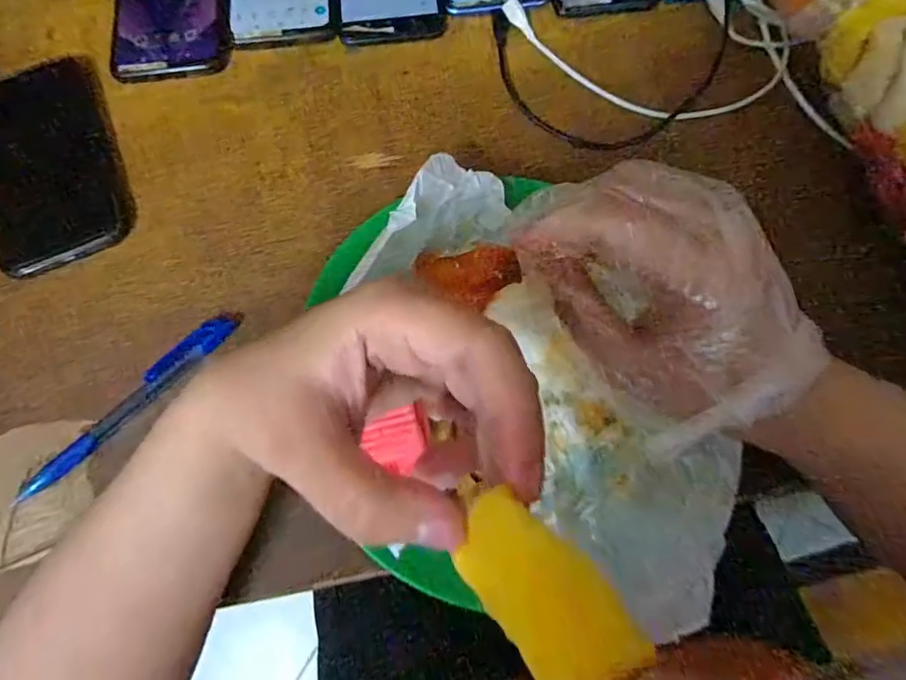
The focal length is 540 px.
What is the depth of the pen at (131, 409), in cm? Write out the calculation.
Edges: (14, 501), (236, 313)
Actual size parallel to the image plane ≈ 15.9 cm
Apparent size = √((236 − 14)² + (501 − 313)²) = 291 px
Distance = focal length × actual size ÷ apparent size = 540 × 15.9 ÷ 291 = 29.5 cm
